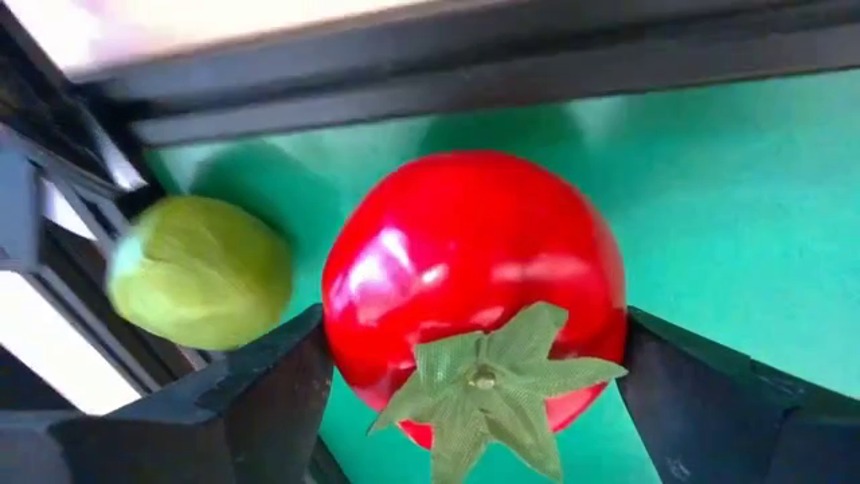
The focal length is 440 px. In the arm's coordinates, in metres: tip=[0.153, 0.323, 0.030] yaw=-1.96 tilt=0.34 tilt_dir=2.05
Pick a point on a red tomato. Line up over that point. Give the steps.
Red tomato: pixel (470, 288)
Where the gripper would land: (474, 322)
Gap right in the picture ≈ 0.001 m
Gap up in the picture ≈ 0.026 m
Picture right, in the arm's axes = (cos(yaw), sin(yaw)) = (cos(-1.96), sin(-1.96)) = (-0.379, -0.925)
Picture up, in the arm's axes = (-sin(yaw), cos(yaw)) = (0.925, -0.379)
Move = gap right × picture right + gap up × picture up = 0.001 × (-0.379, -0.925) + 0.026 × (0.925, -0.379) = (0.024, -0.011) m
Goal = tip + move = (0.153, 0.323) + (0.024, -0.011) = (0.177, 0.312) m
Length of the move = √(0.024² + (-0.011)²) = 0.026 m
Lined up before moving (within 0.02 m)? 0.026 ≥ 0.02, so no
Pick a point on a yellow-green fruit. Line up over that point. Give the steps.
Yellow-green fruit: pixel (203, 270)
Where the gripper would land: (474, 322)
Gap right in the picture ≈ -0.075 m
Gap up in the picture ≈ 0.005 m
Picture right, in the arm's axes = (cos(yaw), sin(yaw)) = (cos(-1.96), sin(-1.96)) = (-0.379, -0.925)
Picture up, in the arm's axes = (-sin(yaw), cos(yaw)) = (0.925, -0.379)
Move = gap right × picture right + gap up × picture up = -0.075 × (-0.379, -0.925) + 0.005 × (0.925, -0.379) = (0.033, 0.067) m
Goal = tip + move = (0.153, 0.323) + (0.033, 0.067) = (0.186, 0.390) m
Length of the move = √(0.033² + 0.067²) = 0.075 m
Lined up before moving (within 0.02 m)? 0.075 ≥ 0.02, so no
